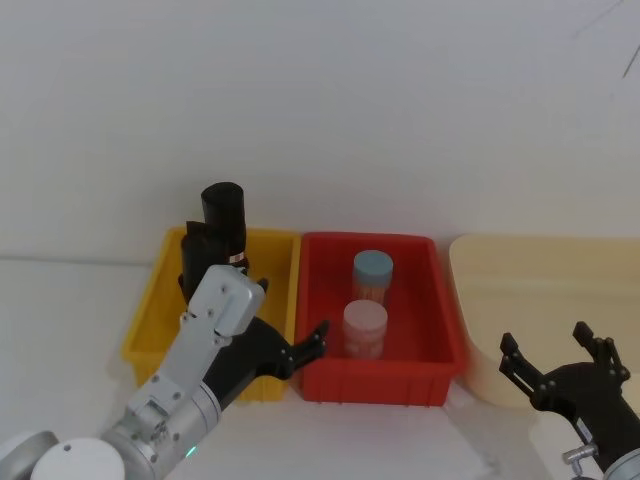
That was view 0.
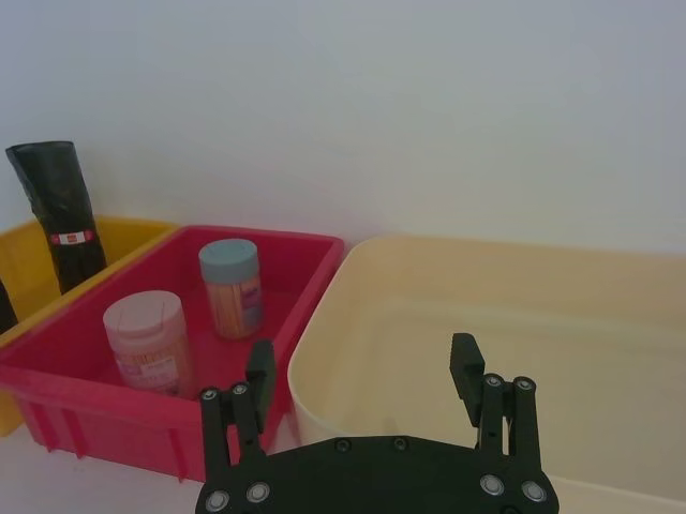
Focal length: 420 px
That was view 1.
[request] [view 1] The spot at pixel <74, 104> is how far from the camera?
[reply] 42.7 centimetres
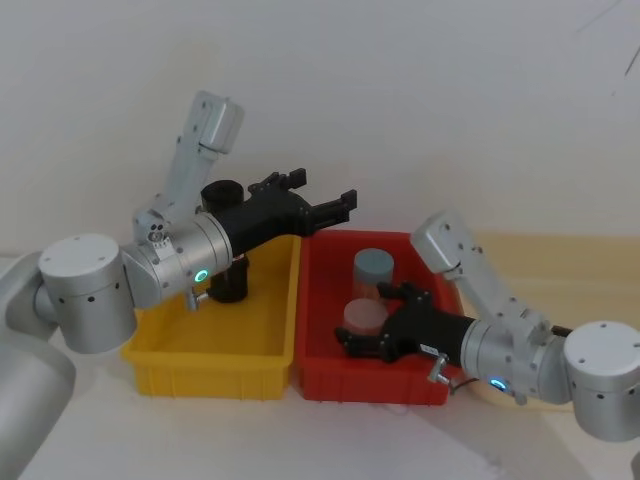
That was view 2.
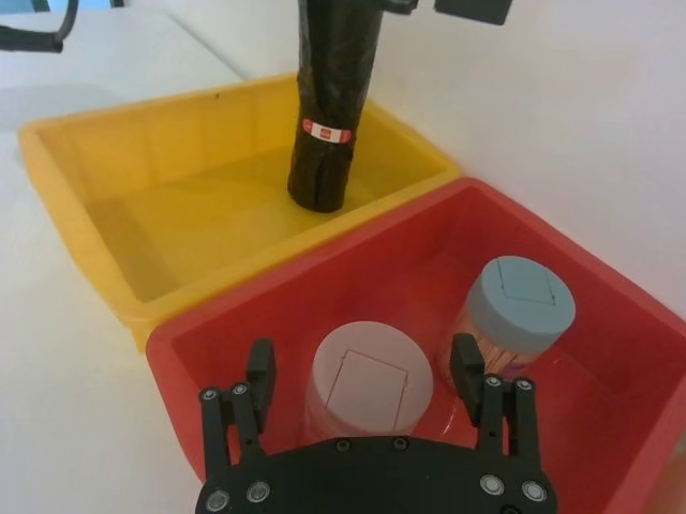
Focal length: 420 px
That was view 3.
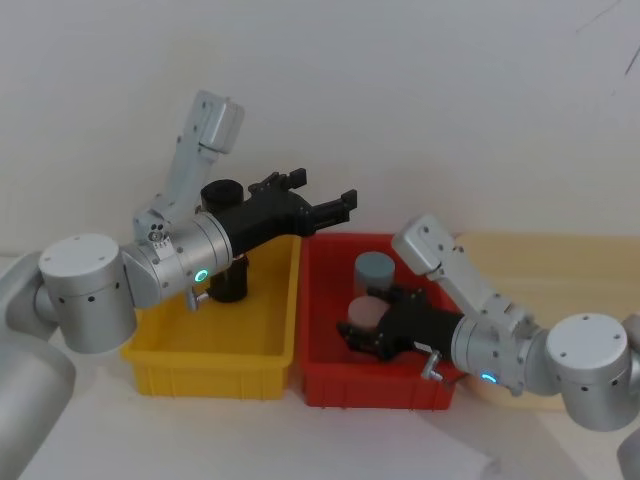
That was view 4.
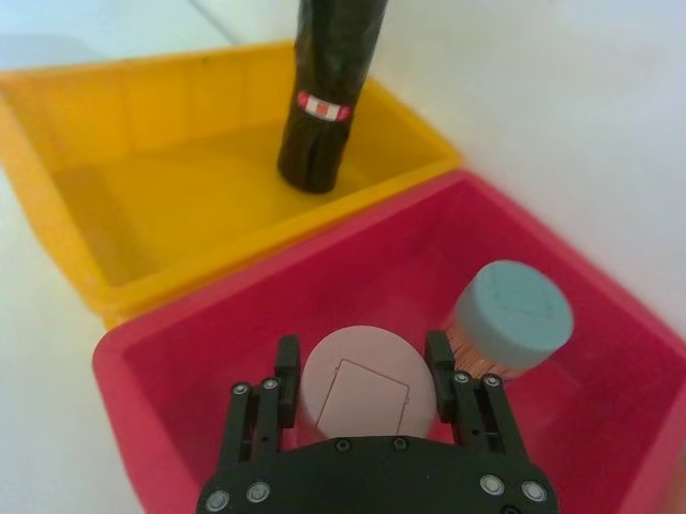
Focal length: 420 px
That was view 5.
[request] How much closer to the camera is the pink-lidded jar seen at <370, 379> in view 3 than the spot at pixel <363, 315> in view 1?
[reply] 23.0 centimetres
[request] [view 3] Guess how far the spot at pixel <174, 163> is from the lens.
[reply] 32.5 centimetres
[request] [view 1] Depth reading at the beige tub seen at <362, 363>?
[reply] 34.3 centimetres
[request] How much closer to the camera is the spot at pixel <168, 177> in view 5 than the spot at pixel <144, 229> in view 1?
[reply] 15.5 centimetres
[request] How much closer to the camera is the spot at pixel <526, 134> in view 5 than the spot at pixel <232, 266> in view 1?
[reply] 7.8 centimetres
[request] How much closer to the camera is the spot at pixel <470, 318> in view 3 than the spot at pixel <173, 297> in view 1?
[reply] 7.6 centimetres
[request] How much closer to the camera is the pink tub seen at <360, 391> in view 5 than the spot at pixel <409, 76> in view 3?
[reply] 16.5 centimetres
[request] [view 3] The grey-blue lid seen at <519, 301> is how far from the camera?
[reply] 19.7 centimetres
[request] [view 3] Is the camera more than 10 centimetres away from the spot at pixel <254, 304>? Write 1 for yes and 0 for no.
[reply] 1
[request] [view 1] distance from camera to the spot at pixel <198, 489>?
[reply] 25.0 centimetres
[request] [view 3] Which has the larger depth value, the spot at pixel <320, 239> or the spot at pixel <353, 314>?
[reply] The spot at pixel <353, 314>
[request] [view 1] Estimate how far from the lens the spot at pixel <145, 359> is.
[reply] 26.8 centimetres
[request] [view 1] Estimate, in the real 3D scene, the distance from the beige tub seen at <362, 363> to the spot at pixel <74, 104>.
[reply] 38.9 centimetres
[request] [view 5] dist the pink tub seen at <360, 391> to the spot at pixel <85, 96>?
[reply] 24.1 centimetres
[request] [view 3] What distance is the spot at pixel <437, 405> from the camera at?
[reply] 23.8 centimetres
